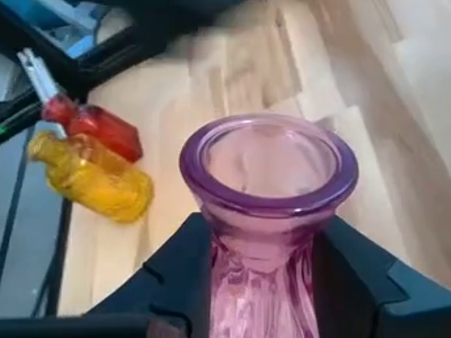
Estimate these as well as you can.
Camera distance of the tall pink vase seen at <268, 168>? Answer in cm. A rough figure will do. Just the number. 10
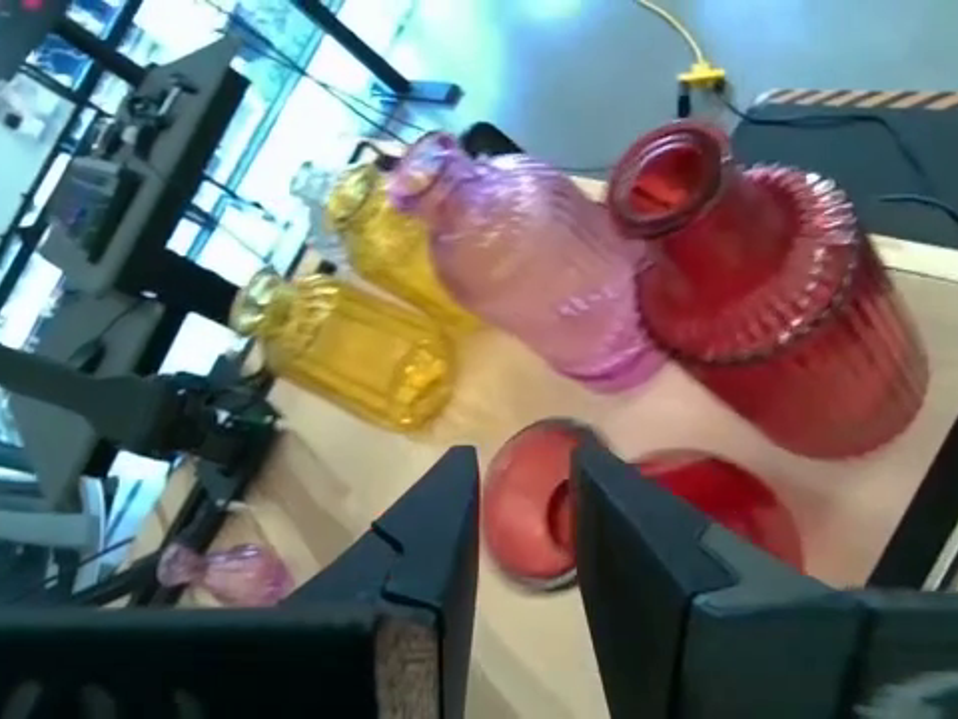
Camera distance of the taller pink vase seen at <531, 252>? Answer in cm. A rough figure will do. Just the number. 21
